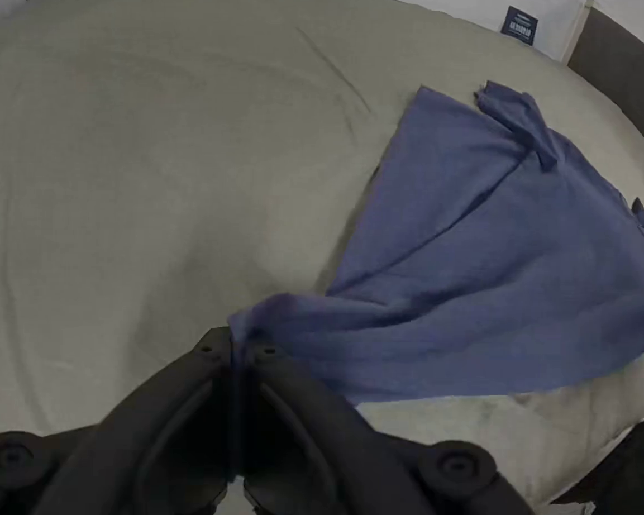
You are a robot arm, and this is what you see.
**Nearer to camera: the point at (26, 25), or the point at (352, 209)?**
The point at (352, 209) is nearer.

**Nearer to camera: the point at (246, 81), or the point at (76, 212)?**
The point at (76, 212) is nearer.

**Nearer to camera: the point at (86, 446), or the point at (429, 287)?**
The point at (86, 446) is nearer.

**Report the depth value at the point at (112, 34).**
Somewhere near 0.320 m.

